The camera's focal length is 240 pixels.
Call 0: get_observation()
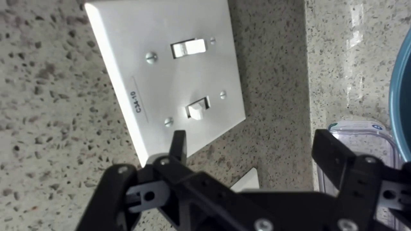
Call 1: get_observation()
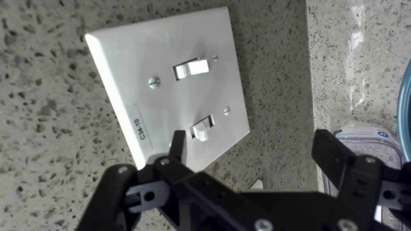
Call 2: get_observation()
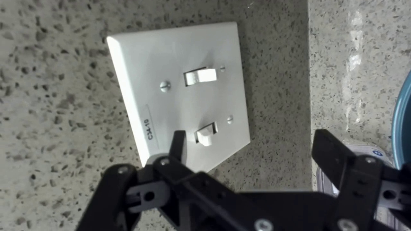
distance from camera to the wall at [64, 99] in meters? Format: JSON {"value_m": 0.119}
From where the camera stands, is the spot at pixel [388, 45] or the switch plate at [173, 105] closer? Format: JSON {"value": "switch plate at [173, 105]"}
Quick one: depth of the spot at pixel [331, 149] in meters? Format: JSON {"value_m": 0.138}
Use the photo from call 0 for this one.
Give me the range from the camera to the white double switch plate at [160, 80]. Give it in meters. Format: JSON {"value_m": 0.158}
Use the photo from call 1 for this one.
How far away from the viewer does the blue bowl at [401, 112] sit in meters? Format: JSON {"value_m": 0.174}
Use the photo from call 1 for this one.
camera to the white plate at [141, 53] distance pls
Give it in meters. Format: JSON {"value_m": 0.140}
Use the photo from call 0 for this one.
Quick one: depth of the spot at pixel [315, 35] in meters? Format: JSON {"value_m": 0.303}
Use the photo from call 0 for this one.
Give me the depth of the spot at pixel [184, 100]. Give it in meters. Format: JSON {"value_m": 0.175}
